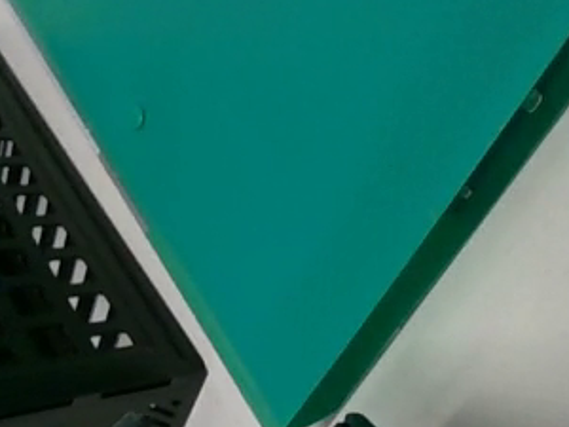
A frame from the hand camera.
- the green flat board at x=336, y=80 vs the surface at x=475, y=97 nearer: The surface at x=475, y=97
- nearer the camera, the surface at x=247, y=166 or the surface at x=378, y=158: The surface at x=378, y=158
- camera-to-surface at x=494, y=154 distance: 154 mm
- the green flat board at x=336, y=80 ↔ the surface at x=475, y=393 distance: 80 mm
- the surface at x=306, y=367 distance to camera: 189 mm
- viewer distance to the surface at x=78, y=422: 228 mm
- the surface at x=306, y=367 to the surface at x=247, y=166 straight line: 57 mm
